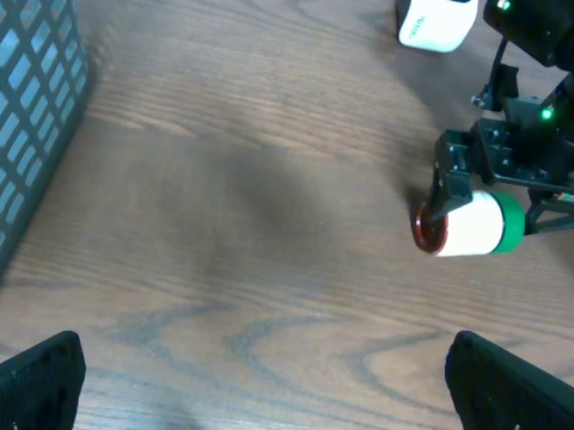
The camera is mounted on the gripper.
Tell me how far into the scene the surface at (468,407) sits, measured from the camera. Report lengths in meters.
Its depth is about 0.090 m.
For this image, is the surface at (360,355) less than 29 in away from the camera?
yep
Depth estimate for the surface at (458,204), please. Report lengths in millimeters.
Depth: 328 mm.
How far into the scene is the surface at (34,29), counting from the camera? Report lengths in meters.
0.267 m.
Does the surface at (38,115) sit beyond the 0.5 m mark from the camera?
nope
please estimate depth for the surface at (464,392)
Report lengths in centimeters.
About 9.1 cm from the camera.
